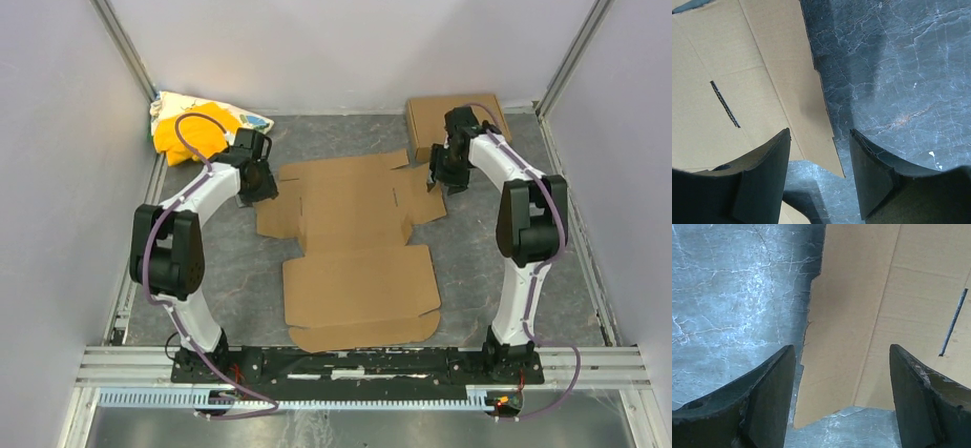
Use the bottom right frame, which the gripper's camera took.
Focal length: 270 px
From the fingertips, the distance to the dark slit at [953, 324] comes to 0.11m.
